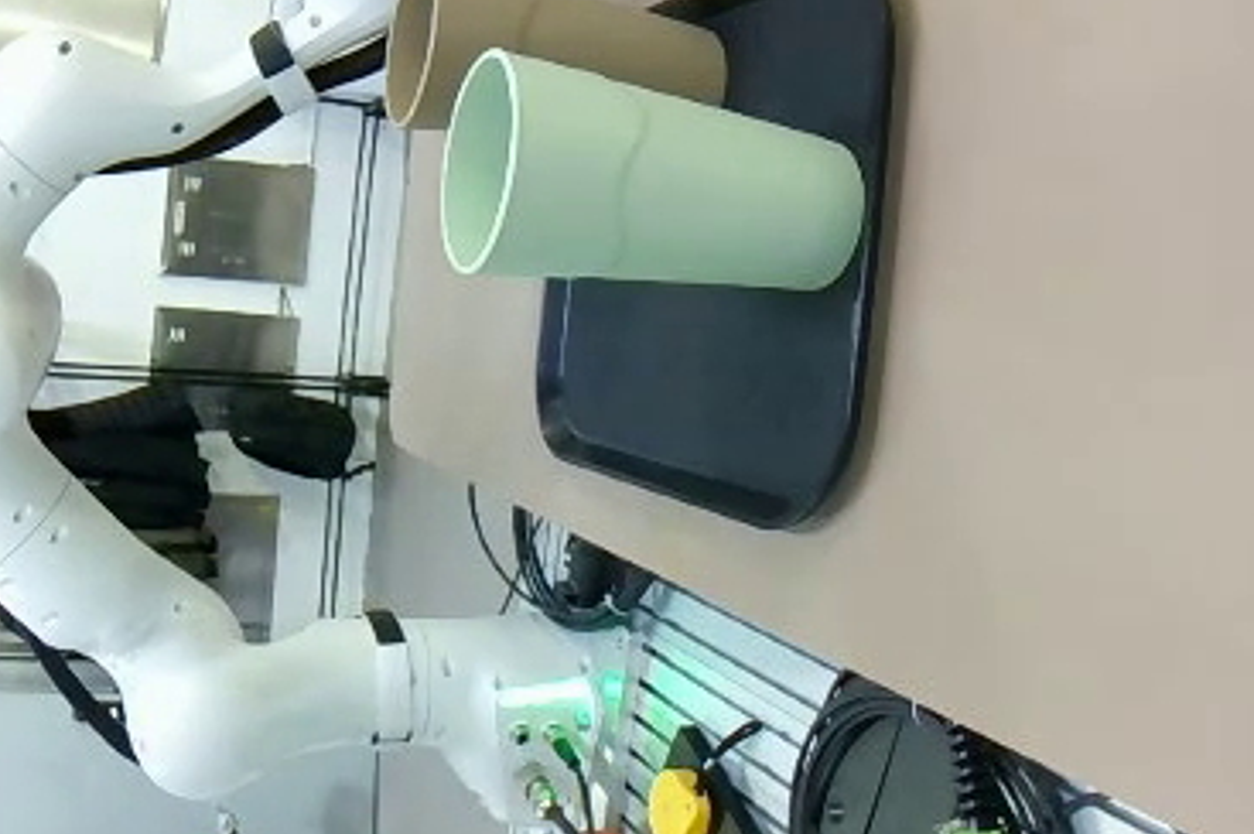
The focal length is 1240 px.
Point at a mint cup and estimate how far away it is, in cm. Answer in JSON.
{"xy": [585, 176], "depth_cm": 43.5}
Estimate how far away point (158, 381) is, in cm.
409.0
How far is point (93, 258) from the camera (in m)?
4.058
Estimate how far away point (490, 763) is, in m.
1.019
